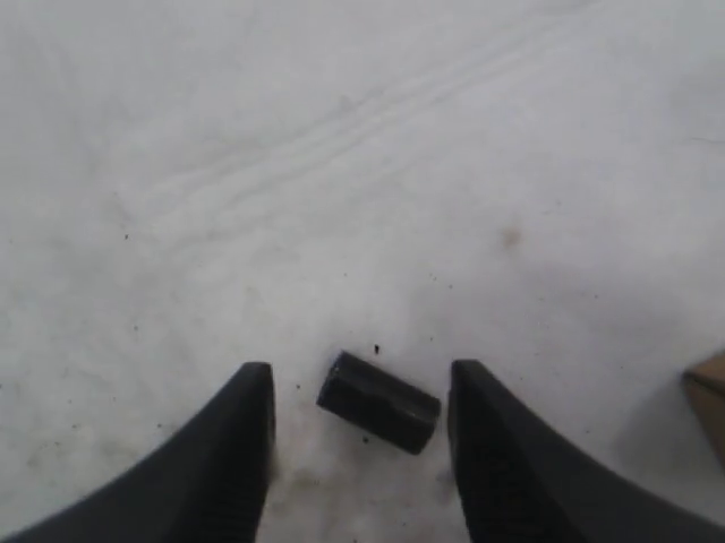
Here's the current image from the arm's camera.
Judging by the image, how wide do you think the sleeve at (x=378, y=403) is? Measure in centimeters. 1.8 centimeters
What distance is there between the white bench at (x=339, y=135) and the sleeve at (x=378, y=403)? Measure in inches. 3.3 inches
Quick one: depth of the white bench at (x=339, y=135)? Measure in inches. 6.9 inches
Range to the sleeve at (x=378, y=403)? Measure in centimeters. 16.5 centimeters
